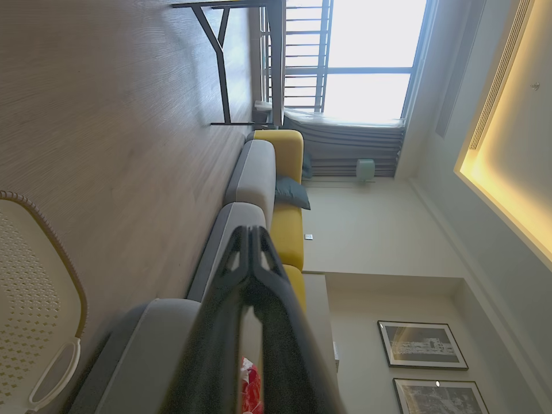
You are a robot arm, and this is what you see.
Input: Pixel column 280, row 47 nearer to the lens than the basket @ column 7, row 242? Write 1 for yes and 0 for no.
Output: 0
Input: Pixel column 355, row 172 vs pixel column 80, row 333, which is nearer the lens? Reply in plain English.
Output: That's pixel column 80, row 333.
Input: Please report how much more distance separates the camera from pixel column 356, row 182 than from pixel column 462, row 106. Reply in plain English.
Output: Pixel column 356, row 182 is farther by 0.85 m.
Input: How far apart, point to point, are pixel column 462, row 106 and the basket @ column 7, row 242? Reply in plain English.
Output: About 4.02 m apart.
